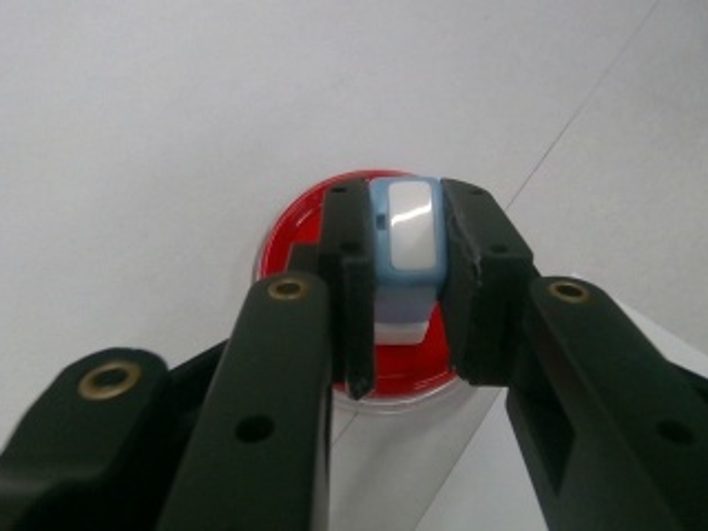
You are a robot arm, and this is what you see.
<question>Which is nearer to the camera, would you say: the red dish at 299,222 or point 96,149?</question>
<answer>red dish at 299,222</answer>
